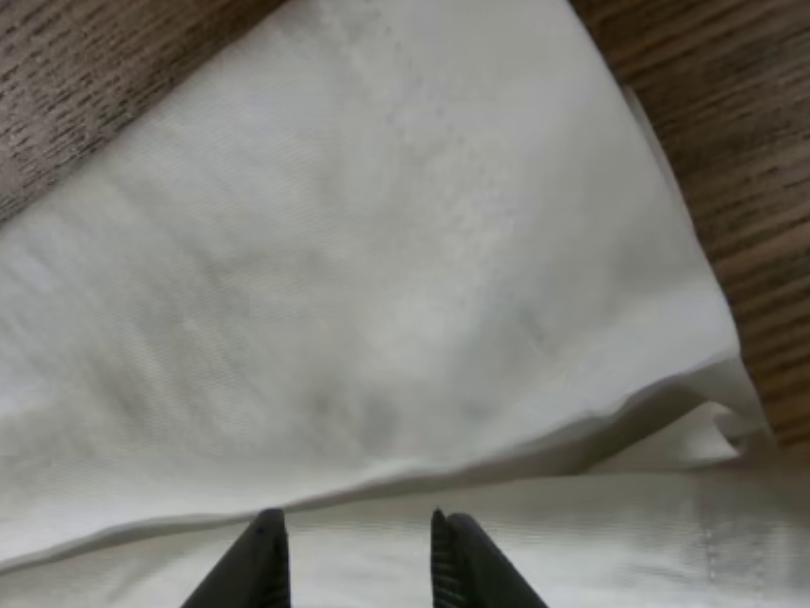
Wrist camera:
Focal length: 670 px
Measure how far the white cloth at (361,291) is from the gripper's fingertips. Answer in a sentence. Distance from the claw tips to the white cloth is estimated at 0.041 meters.
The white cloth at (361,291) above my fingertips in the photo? Yes.
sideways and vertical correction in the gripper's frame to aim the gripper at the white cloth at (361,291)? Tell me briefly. It's 0.002 meters to the left and 0.024 meters up.
